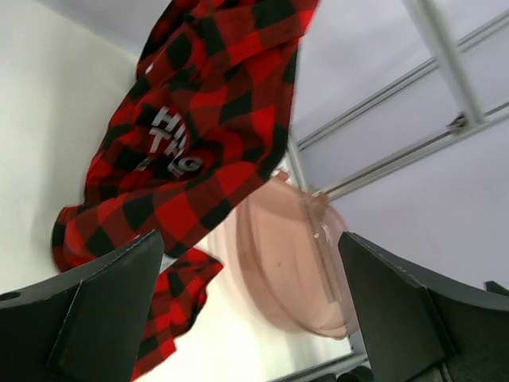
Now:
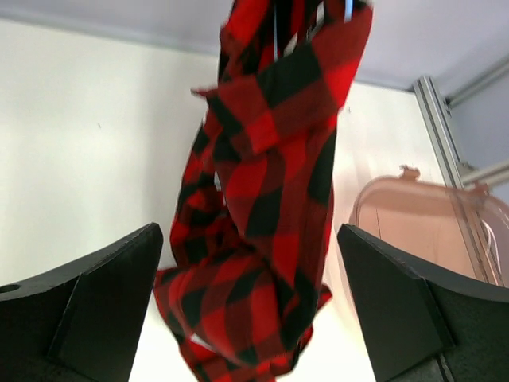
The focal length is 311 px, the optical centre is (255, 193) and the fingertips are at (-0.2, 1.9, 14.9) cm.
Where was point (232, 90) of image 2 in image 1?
[228, 14]
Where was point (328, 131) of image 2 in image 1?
[294, 46]
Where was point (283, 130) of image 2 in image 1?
[265, 43]
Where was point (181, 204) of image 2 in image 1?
[110, 141]
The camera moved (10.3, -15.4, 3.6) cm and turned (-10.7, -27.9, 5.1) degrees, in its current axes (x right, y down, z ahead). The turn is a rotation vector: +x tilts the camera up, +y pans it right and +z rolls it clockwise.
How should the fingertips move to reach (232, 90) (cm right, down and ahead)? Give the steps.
In image 1: (228, 14)
Lens distortion: small
With the camera's turn undone = (228, 14) rotated by (10.7, 27.9, -5.1) degrees = (371, -96)
Disparity in y = -96 - 90 = -186 px
Pixels from centre = -96 - 193 = -289 px
Depth = (focal length * move down - pixels from centre * move ahead) / disparity = (311 * (-15.4) - (-289) * 3.6) / (-186) = (-4789.4 - (-1040.4)) / (-186) = -3749 / (-186) = 20.2 cm
Right of the camera = (x - centre x) * depth / focal length = (232 - 255) * 20.2 / 311 = -1.5 cm
Down from the camera = (y - centre y) * depth / focal length = (90 - 193) * 20.2 / 311 = -6.7 cm
From the fingertips = (right, down, depth) - fingertips = (-1.5, -6.7, 20.2) - (-0.2, 1.9, 14.9) = (-1.3, -8.6, 5.3) cm
Is that point where the fingertips would close? no
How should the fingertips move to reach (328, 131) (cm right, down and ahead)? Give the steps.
In image 1: (294, 46)
Lens distortion: small
With the camera's turn undone = (294, 46) rotated by (10.7, 27.9, -5.1) degrees = (469, -90)
Disparity in y = -90 - 131 = -221 px
Pixels from centre = -90 - 193 = -283 px
Depth = (focal length * move down - pixels from centre * move ahead) / disparity = (311 * (-15.4) - (-283) * 3.6) / (-221) = (-4789.4 - (-1018.8)) / (-221) = -3770.6 / (-221) = 17.1 cm
Right of the camera = (x - centre x) * depth / focal length = (328 - 255) * 17.1 / 311 = 4.0 cm
Down from the camera = (y - centre y) * depth / focal length = (131 - 193) * 17.1 / 311 = -3.4 cm
From the fingertips = (right, down, depth) - fingertips = (4.0, -3.4, 17.1) - (-0.2, 1.9, 14.9) = (4.2, -5.3, 2.2) cm
Is that point where the fingertips would close? no
